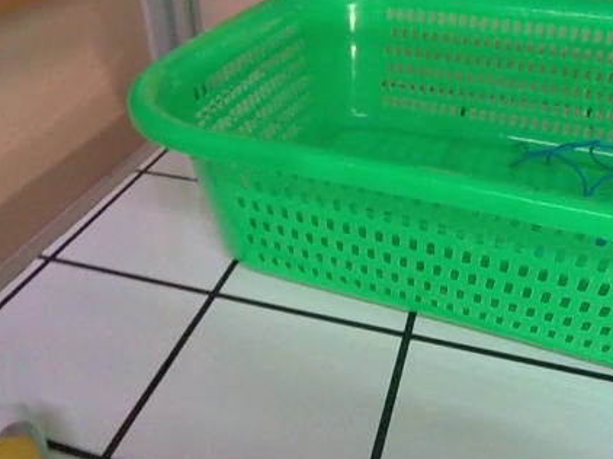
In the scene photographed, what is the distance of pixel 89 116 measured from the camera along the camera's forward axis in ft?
1.486

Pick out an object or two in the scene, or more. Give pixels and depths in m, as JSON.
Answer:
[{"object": "green basket", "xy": [437, 249], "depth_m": 0.229}]

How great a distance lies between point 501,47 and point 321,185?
0.235 metres

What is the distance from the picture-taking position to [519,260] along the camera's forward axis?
215 mm

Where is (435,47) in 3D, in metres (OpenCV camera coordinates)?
(0.091, -0.129, 0.411)

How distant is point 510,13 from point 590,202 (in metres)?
0.249

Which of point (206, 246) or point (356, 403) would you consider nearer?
point (356, 403)

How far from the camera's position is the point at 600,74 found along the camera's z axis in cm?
37.6

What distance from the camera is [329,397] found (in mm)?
238

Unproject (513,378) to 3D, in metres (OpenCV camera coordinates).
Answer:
(0.090, 0.065, 0.245)

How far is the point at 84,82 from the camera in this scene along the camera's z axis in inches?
17.47

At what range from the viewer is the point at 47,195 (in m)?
0.415

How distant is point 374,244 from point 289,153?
0.057 metres

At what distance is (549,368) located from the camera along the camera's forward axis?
9.79 inches

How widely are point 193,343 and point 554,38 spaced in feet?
0.990

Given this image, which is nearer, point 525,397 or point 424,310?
point 525,397

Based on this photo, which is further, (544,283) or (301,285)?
(301,285)

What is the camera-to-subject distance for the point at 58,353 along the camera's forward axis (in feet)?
0.858
